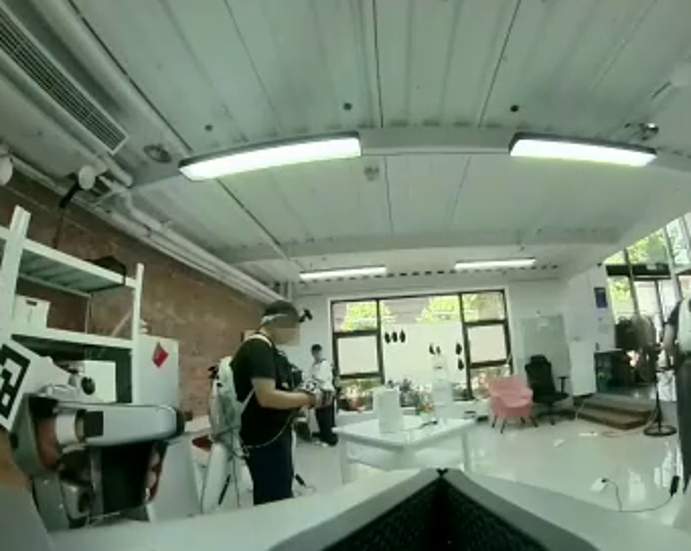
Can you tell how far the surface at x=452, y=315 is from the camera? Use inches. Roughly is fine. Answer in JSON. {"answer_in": 188}
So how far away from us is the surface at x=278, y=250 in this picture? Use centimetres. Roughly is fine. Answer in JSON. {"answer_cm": 411}
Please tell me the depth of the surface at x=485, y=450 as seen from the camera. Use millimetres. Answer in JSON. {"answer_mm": 3032}
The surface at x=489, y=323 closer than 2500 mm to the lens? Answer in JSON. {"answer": false}
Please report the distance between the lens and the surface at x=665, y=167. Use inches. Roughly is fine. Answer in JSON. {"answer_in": 69}
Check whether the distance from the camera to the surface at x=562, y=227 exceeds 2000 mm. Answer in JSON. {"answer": true}
